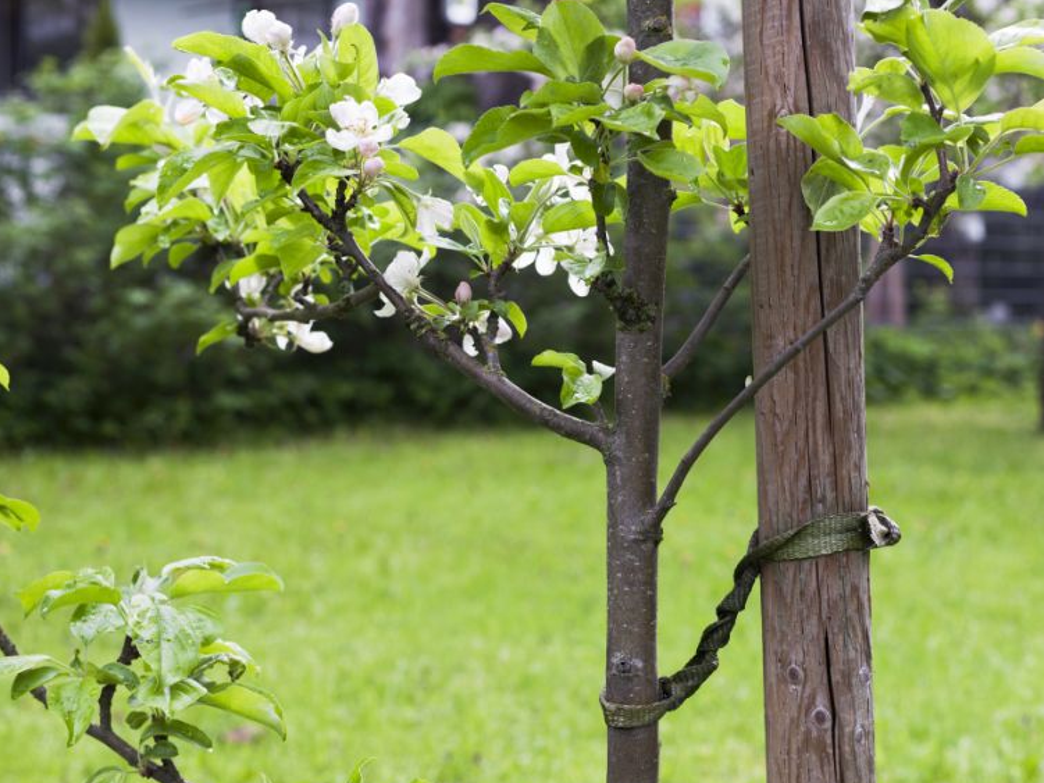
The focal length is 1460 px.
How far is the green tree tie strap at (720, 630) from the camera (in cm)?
139.4
